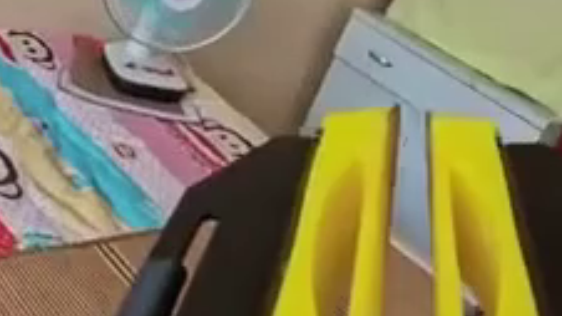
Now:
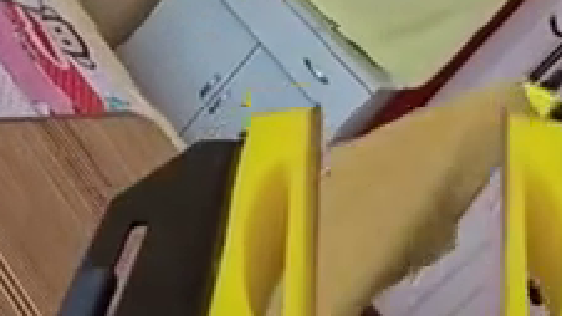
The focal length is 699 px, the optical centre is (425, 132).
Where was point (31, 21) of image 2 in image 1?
[194, 134]
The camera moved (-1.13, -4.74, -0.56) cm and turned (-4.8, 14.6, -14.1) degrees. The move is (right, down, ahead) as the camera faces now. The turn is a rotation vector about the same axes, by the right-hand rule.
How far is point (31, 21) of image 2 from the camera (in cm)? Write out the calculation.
In image 1: (194, 134)
Lens distortion: too large to triangulate
Estimated depth ≈ 126.6 cm
